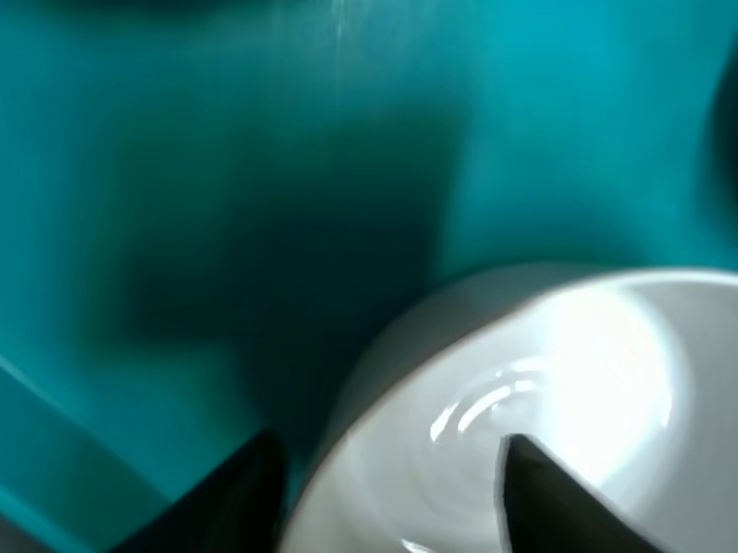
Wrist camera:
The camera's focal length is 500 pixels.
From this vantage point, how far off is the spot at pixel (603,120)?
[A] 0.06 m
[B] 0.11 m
B
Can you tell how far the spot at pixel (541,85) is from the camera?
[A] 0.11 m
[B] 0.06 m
A
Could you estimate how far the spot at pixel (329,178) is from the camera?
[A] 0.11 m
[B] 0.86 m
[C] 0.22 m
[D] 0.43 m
A
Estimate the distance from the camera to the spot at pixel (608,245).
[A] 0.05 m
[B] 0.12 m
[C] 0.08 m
B
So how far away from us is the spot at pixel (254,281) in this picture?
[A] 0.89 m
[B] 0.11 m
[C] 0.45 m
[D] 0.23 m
B
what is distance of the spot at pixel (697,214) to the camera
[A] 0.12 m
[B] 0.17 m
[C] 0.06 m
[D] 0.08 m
A
